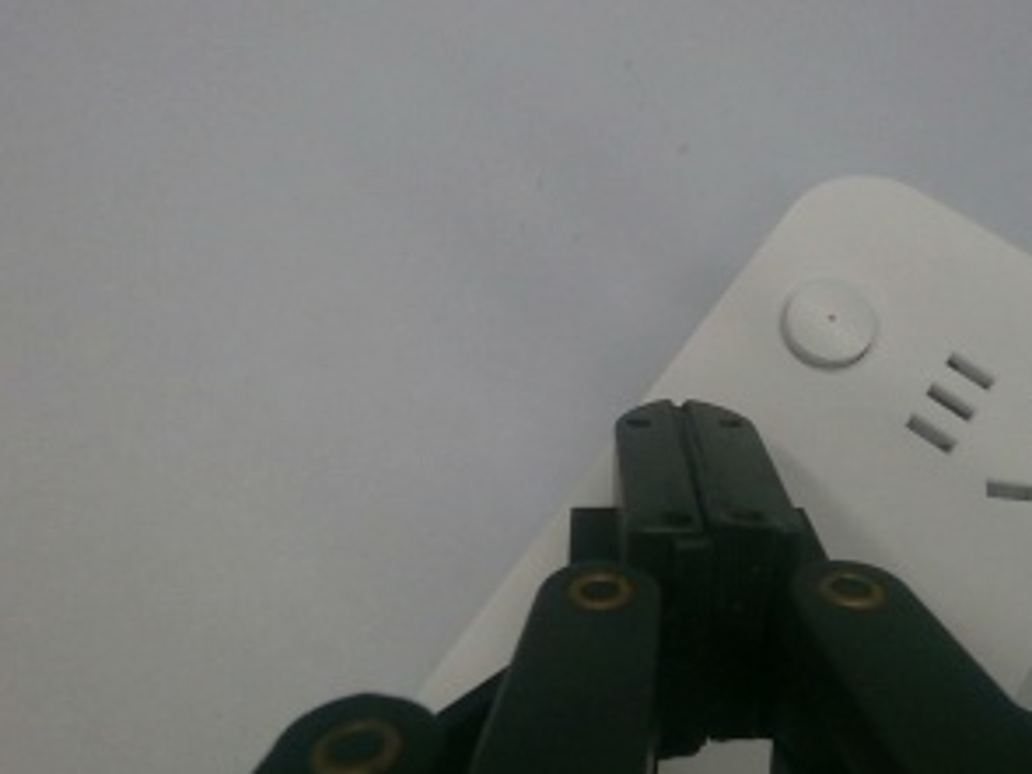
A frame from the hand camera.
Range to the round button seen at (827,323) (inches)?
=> 4.6 inches
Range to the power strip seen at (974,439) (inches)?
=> 4.5 inches
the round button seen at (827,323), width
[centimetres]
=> 1.5 centimetres
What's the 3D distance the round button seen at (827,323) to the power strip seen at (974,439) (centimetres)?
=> 2.8 centimetres
